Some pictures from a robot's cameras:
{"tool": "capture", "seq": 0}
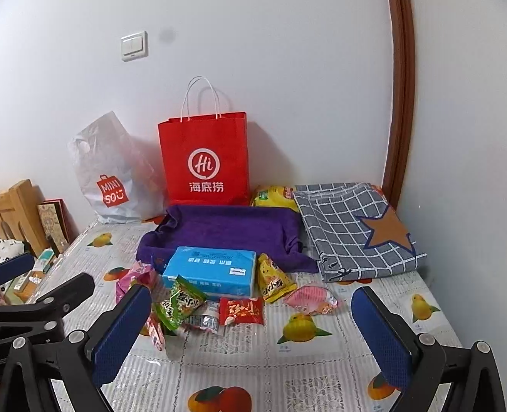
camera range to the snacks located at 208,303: 14.3 inches
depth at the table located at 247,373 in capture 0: 10.6 inches
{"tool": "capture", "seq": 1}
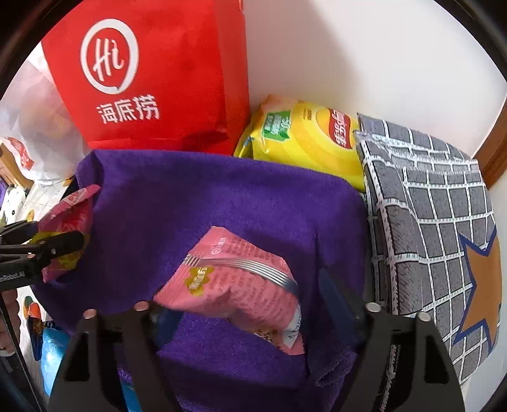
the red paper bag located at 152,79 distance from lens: 4.5 inches
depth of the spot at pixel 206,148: 7.1 inches
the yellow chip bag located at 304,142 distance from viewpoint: 7.2 inches
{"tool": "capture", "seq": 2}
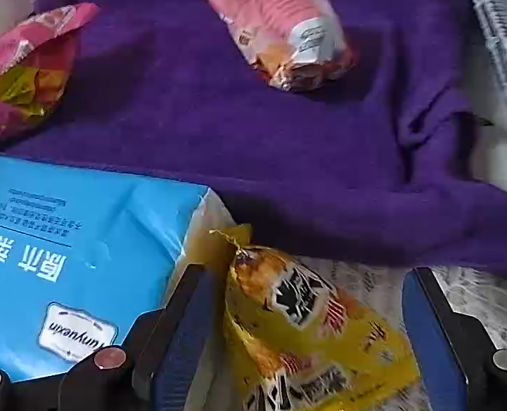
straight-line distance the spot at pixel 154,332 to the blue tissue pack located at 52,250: 2.7 inches
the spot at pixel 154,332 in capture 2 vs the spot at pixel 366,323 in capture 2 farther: the spot at pixel 366,323 in capture 2
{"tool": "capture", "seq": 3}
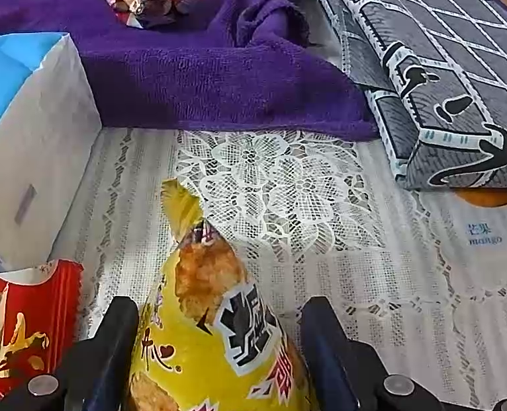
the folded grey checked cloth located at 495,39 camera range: 8.6 inches
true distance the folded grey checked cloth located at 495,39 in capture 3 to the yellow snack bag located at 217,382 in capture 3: 10.3 inches
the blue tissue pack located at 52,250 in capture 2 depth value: 5.4 inches
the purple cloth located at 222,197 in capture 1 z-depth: 7.2 inches
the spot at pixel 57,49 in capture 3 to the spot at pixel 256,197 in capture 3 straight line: 3.7 inches
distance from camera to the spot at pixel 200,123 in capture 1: 6.0 inches
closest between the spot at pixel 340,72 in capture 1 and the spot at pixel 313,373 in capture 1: the spot at pixel 313,373 in capture 1
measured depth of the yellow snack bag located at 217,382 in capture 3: 3.2 inches
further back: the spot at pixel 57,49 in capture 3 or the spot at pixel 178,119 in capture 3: the spot at pixel 178,119 in capture 3
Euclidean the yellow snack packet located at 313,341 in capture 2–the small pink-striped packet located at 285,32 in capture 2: 5.7 inches
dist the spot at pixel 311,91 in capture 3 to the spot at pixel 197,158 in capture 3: 2.3 inches
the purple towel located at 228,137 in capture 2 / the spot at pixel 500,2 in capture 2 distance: 6.3 inches
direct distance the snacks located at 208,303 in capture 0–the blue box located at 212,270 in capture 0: 2.2 inches
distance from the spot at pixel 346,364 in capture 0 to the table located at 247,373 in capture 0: 5.7 inches
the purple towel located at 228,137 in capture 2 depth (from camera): 8.9 inches
